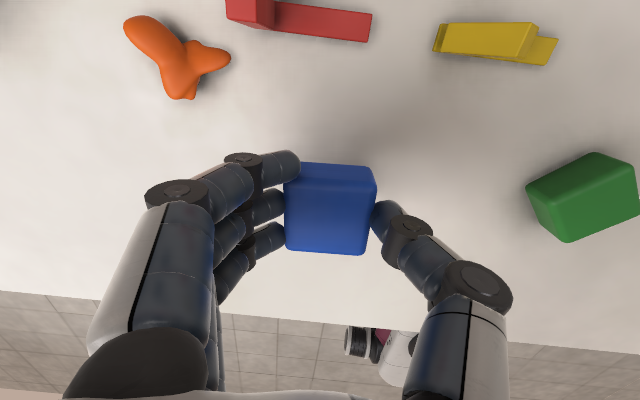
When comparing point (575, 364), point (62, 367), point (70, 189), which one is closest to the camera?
point (70, 189)

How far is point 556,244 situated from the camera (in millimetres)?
222

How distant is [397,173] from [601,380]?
9.811 ft

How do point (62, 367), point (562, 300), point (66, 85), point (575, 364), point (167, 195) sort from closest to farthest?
point (167, 195), point (66, 85), point (562, 300), point (575, 364), point (62, 367)

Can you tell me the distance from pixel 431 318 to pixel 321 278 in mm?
190

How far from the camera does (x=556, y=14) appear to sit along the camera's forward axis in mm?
137

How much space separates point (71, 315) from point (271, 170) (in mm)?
2413

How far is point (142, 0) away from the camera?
0.14 meters

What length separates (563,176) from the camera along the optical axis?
17.4cm

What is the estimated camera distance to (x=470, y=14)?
13.8 centimetres

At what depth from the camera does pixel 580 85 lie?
15.5 cm

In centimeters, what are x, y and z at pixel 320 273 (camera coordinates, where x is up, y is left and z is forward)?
(-7.7, -0.1, 25.3)

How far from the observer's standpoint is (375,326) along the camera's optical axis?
29.8 centimetres

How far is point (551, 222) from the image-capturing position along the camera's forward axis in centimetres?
18.2

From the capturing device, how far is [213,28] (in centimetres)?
14.6

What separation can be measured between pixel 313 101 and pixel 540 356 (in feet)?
8.10

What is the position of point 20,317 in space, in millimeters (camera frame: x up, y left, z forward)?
(-821, 2093, 1680)

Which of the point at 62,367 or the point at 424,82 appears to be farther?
the point at 62,367

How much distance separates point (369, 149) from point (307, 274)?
0.15m

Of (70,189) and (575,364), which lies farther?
(575,364)

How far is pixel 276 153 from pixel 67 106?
0.18 m

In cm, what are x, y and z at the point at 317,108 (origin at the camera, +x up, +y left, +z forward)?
(6.4, 0.2, 16.8)
